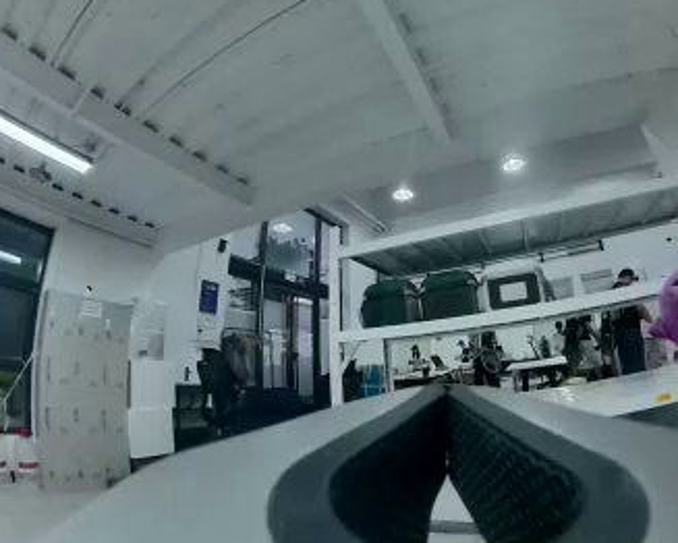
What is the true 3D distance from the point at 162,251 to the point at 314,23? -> Around 3548 millimeters.
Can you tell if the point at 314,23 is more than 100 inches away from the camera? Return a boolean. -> False
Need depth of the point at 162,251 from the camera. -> Around 4046 millimeters.
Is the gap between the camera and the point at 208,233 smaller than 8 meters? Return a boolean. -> True
